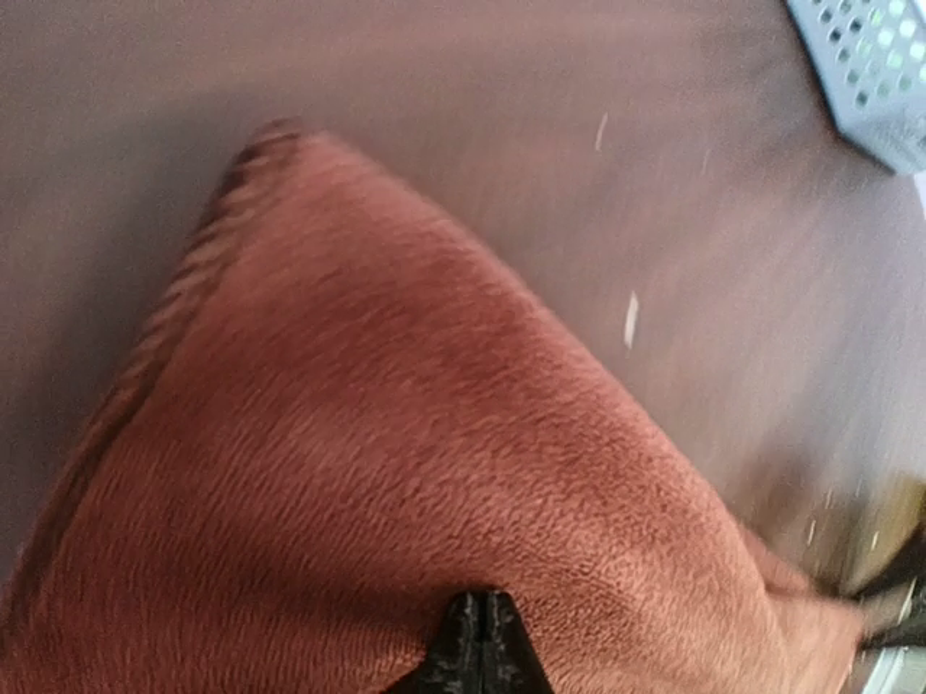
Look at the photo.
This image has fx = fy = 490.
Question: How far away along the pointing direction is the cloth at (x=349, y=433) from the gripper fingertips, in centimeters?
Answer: 0.6 cm

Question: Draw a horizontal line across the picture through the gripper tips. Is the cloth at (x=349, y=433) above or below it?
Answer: above

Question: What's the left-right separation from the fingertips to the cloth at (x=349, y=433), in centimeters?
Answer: 2.3 cm left

